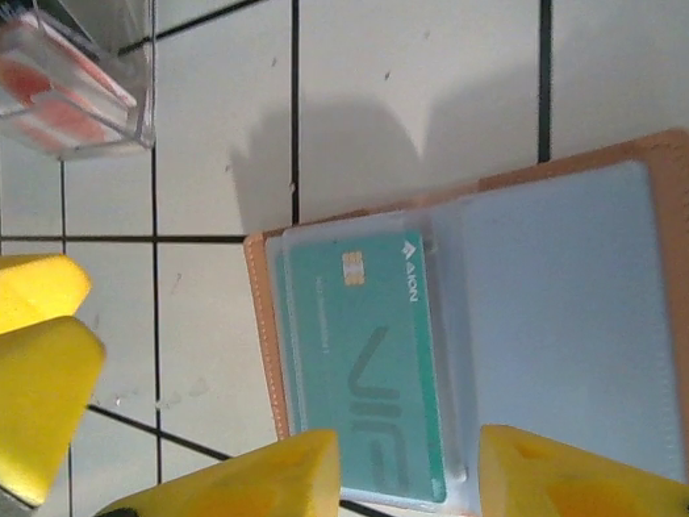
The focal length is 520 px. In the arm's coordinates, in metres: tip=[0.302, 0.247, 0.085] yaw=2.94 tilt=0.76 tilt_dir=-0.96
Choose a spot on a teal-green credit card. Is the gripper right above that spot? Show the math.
Teal-green credit card: pixel (362, 363)
Spot straight below the gripper: (538, 387)
Offset right in the picture ≈ -0.059 m
Offset up in the picture ≈ 0.004 m
Picture right, in the arm's axes = (cos(yaw), sin(yaw)) = (cos(2.94), sin(2.94)) = (-0.980, 0.200)
Picture up, in the arm's axes = (-sin(yaw), cos(yaw)) = (-0.200, -0.980)
Move = offset right × picture right + offset up × picture up = -0.059 × (-0.980, 0.200) + 0.004 × (-0.200, -0.980) = (0.057, -0.016) m
Target = tip + move = (0.302, 0.247) + (0.057, -0.016) = (0.359, 0.231) m
Distance to move = √(0.057² + (-0.016)²) = 0.059 m
Lined up (within 0.02 m)? 0.059 ≥ 0.02, so no
